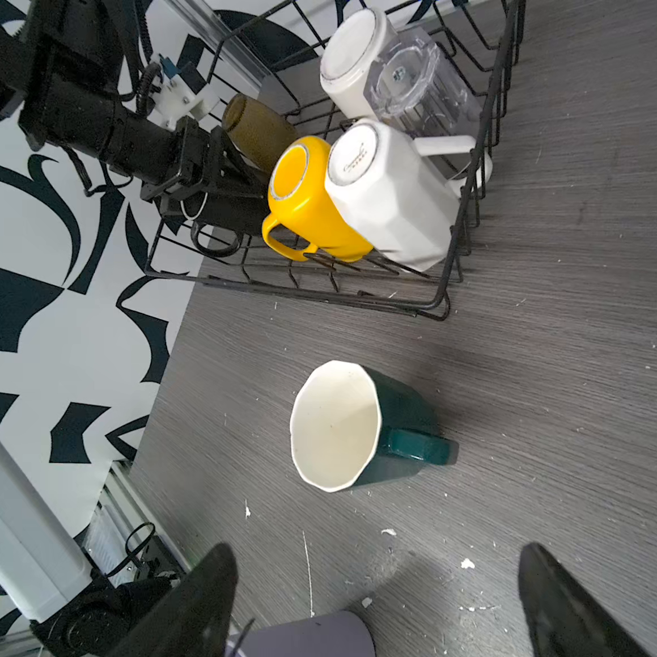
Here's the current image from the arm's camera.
Q: Give the horizontal offset in the image from the fingertips to the green mug at 363,423.
A: I need to move sideways to line up with the green mug at 363,423, and the move is 20mm to the left.
Q: Give the horizontal offset in the image from the fingertips to the white mug at 393,196.
A: I need to move sideways to line up with the white mug at 393,196, and the move is 5mm to the right.
Q: Give the horizontal offset in the image from the fingertips to the handle at 412,445.
A: I need to move sideways to line up with the handle at 412,445, and the move is 17mm to the right.
Q: Give the horizontal offset in the image from the fingertips to the yellow mug at 302,208.
A: I need to move sideways to line up with the yellow mug at 302,208, and the move is 72mm to the left.
Q: Does the TCP fall short of the yellow mug at 302,208 after 120mm along its heading? Return a boolean.
A: true
Q: What distance is the white mug at 393,196 from the camera at?
A: The z-distance from the camera to the white mug at 393,196 is 269mm.
Q: Please tell me if, in the camera image, the end effector must shift up or down to be aimed at the yellow mug at 302,208.
A: From the wrist cam's viewpoint, getting the tool on the yellow mug at 302,208 means going up.
Q: Would you say the end effector should go up or down, in its camera view, to point directly at the white mug at 393,196?
A: Going by the hand-eye camera, the hand must shift toward the white mug at 393,196 up.
